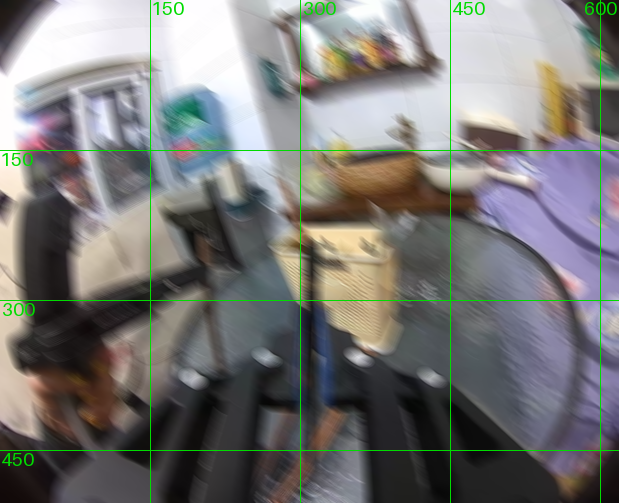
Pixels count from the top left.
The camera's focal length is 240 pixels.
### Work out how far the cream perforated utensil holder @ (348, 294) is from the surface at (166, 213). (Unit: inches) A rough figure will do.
Approx. 42 inches

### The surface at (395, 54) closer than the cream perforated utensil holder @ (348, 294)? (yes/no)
No

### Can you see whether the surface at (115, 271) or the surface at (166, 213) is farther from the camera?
The surface at (166, 213)

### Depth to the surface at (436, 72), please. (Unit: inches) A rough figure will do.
Approx. 31 inches

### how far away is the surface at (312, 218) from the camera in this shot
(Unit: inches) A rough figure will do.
Approx. 39 inches

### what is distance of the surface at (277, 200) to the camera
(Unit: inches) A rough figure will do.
Approx. 42 inches

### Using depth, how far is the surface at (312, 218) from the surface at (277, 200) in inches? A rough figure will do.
Approx. 8 inches

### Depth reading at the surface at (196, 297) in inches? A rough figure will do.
Approx. 46 inches

